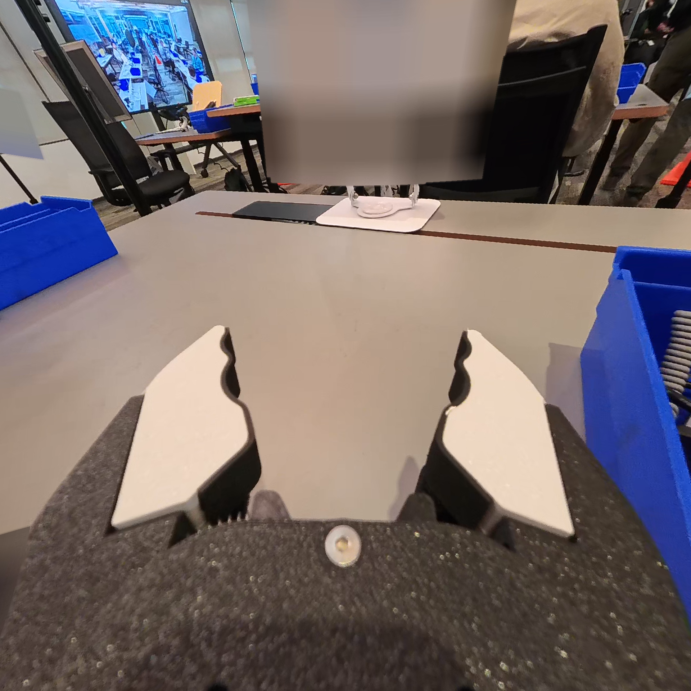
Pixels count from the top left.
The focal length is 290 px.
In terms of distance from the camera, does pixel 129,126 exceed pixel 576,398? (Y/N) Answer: Y
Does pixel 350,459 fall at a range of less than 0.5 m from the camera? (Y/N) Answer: Y
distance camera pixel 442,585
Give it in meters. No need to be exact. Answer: It's 0.04 m away.
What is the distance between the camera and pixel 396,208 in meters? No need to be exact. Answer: Pixel 396,208 sits about 0.59 m away.
